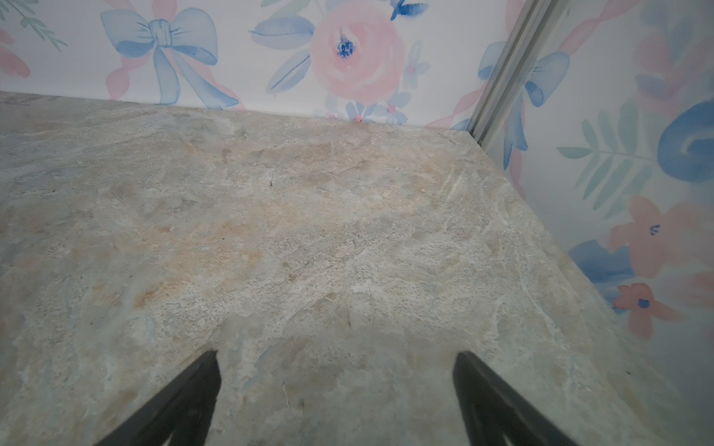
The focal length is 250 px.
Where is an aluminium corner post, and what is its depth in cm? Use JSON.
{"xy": [502, 69], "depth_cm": 39.6}
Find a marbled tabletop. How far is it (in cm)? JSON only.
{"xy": [309, 231], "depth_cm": 24.0}
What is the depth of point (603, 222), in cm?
27.9
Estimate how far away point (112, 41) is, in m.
0.34
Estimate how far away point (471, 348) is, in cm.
18.5
